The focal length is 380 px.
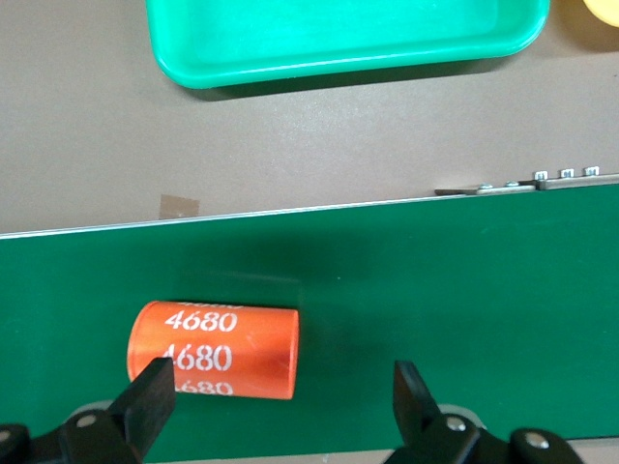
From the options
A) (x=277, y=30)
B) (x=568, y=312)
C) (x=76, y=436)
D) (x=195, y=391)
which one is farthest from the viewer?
(x=277, y=30)

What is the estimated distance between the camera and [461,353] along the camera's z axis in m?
0.214

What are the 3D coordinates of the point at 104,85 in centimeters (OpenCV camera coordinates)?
(-15.0, -10.7, 26.8)

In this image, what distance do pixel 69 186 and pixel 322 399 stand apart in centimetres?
23.9

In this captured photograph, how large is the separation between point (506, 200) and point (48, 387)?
0.288m

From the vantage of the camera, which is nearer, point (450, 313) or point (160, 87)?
point (450, 313)

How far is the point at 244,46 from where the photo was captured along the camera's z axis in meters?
0.261

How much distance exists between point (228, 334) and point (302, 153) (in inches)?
5.60

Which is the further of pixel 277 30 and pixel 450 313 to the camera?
pixel 277 30

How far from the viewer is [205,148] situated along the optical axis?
27.2cm

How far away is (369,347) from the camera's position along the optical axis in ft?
0.706

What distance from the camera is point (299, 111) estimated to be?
0.267 m

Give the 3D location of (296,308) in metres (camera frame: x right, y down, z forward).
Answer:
(-0.009, 0.043, 0.213)

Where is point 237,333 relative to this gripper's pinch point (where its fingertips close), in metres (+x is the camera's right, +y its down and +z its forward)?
(-0.026, -0.010, 0.022)

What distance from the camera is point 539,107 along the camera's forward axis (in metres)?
0.261

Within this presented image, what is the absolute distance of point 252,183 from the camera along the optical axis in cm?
27.5

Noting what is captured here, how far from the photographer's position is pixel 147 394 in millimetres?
125

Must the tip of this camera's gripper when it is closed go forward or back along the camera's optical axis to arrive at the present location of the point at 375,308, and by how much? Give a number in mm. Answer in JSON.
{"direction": "forward", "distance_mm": 48}

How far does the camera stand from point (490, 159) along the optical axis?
0.877ft

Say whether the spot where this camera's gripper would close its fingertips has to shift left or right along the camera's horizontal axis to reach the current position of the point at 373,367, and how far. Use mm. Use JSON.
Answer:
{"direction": "right", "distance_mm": 47}

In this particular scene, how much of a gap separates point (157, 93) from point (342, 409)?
9.74 inches

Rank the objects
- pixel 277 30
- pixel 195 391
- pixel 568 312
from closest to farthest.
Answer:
pixel 195 391 → pixel 568 312 → pixel 277 30

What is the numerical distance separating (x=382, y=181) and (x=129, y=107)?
0.629 feet

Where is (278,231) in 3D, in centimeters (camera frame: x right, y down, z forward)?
(-1.9, -0.1, 20.8)

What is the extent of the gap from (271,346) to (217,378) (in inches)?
1.23

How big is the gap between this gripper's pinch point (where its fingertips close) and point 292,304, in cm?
5.3
